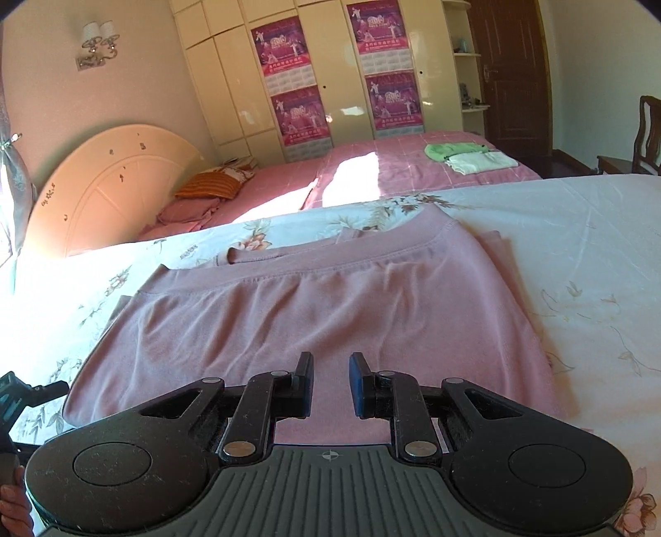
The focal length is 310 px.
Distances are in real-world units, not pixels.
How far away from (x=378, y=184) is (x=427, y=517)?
1220 millimetres

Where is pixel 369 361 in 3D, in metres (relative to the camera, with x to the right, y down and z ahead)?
(0.029, 0.060, 0.241)

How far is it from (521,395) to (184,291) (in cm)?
39.7

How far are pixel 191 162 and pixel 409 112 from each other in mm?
1679

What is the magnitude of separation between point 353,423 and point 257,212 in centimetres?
122.8

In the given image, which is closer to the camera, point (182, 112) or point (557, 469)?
point (557, 469)

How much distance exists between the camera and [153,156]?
1533 millimetres

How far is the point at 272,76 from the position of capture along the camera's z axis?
195.6 centimetres

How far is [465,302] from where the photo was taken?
0.264 meters

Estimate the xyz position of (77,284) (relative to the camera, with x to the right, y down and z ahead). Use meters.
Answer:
(-0.585, -0.004, 0.533)

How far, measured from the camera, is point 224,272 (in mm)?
397

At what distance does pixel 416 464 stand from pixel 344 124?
2.497 meters

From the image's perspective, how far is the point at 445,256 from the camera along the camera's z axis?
12.38 inches

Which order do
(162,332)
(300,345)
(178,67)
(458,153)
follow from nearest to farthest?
(300,345) → (162,332) → (458,153) → (178,67)

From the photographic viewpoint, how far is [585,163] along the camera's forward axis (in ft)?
6.673

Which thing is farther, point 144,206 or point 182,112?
point 182,112

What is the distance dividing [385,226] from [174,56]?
249.2 cm

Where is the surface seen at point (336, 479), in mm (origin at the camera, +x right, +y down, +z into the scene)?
(1, 36, 50)

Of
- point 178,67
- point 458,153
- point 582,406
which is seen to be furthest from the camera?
point 178,67

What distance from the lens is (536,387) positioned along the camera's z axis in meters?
0.179

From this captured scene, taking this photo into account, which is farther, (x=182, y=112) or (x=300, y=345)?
(x=182, y=112)

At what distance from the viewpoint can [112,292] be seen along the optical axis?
46.2cm

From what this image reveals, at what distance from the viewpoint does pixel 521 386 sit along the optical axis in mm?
182
